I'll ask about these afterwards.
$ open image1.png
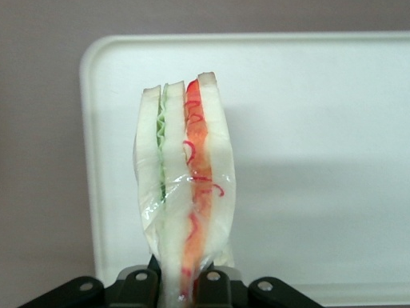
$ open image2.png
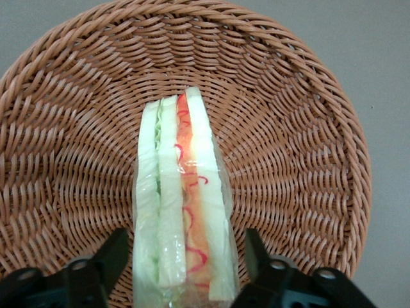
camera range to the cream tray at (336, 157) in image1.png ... 0.30 metres.
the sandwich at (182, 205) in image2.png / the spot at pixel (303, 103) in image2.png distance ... 0.13 metres.
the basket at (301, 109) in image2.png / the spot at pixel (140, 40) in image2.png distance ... 0.14 metres.
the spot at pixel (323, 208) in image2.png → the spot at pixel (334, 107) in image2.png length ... 0.08 metres.
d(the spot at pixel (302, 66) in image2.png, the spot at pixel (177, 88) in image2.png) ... 0.10 metres.
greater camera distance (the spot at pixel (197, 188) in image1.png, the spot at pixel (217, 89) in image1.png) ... The spot at pixel (217, 89) in image1.png.
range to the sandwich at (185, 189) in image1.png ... 0.13 metres.
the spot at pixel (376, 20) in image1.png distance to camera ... 0.28 metres.
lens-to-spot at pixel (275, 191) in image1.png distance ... 0.30 metres.
